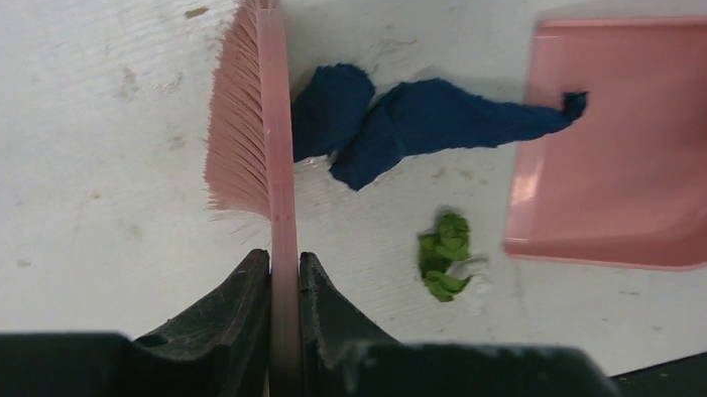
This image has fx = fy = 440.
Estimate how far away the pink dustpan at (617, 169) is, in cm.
27.0
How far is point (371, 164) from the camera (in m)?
0.26
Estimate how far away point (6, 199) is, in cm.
26.3
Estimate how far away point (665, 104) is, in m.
0.25
